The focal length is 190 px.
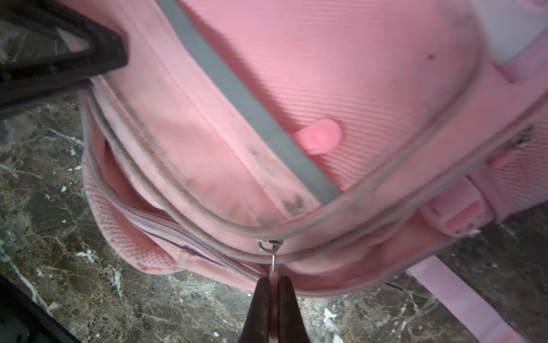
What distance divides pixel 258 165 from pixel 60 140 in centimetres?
29.8

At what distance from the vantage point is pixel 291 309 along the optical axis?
6.9 cm

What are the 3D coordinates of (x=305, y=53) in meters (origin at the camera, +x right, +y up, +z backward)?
(0.015, 0.052, -0.086)

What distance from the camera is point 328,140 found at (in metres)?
0.082

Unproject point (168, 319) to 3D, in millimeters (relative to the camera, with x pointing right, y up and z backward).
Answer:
(-112, -143, -207)

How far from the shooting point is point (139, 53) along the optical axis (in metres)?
0.099

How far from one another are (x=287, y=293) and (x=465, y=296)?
0.193m

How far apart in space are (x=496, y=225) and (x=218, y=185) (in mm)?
233

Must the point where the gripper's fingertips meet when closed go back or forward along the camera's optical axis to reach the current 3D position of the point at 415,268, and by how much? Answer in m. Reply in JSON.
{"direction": "forward", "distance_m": 0.078}

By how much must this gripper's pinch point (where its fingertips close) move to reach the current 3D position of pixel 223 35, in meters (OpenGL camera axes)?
(-0.023, 0.117, -0.002)

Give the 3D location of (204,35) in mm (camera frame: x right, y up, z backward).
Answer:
(-34, 68, -98)

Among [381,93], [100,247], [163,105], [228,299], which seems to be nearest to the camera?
[381,93]

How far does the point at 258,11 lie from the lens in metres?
0.091

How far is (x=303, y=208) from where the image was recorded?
8.7 centimetres

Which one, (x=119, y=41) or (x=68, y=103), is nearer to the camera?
(x=119, y=41)

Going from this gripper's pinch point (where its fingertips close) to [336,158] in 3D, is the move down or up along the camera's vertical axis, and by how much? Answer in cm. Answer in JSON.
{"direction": "up", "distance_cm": 5.8}

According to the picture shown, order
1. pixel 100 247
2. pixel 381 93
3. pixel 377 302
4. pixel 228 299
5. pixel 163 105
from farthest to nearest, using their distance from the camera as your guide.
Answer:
pixel 100 247 > pixel 228 299 > pixel 377 302 > pixel 163 105 > pixel 381 93

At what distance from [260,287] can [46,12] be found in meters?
0.145

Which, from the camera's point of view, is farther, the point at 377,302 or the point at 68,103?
the point at 68,103

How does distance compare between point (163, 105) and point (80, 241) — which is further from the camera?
point (80, 241)

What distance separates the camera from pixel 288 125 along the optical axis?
0.087m

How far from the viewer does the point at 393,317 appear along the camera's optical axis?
0.571ft

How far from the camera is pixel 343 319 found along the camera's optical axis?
7.10 inches

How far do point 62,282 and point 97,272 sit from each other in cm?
5.2

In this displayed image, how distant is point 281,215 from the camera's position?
0.297ft

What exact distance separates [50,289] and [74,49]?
0.285 meters

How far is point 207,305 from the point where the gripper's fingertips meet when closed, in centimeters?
14.6
